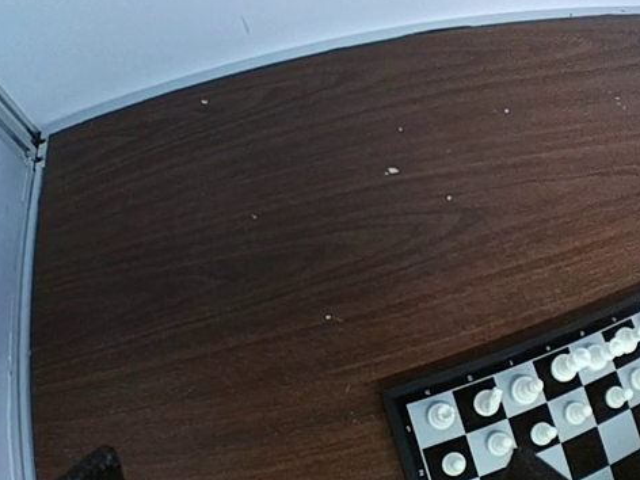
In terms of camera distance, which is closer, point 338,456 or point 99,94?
point 338,456

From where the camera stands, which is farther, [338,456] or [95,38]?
[95,38]

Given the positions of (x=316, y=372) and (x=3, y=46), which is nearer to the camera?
(x=316, y=372)

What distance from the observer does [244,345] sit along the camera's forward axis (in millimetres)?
341

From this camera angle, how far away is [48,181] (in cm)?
44.2

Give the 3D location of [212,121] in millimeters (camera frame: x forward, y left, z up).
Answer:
(445, 109, 121)

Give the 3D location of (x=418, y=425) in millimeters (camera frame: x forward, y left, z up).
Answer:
(286, -67, -124)

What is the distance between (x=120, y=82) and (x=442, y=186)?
0.38 m

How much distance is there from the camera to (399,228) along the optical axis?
0.37 meters

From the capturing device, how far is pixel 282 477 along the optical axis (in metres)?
0.29

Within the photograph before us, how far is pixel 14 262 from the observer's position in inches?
16.71

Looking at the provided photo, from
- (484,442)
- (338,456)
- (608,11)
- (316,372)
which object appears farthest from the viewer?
(608,11)

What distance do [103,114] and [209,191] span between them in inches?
7.59

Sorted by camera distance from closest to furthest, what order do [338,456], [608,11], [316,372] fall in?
1. [338,456]
2. [316,372]
3. [608,11]

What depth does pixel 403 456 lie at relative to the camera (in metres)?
0.28

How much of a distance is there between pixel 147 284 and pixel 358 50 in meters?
0.33

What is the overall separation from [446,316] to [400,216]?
9.2 cm

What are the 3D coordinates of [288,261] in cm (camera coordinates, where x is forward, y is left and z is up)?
(36.8, 2.6, -1.7)

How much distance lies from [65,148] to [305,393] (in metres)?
0.38

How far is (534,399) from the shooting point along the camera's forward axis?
0.913 feet

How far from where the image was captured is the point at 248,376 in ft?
1.08

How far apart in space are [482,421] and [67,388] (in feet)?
1.09

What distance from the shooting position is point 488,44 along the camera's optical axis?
1.506 feet
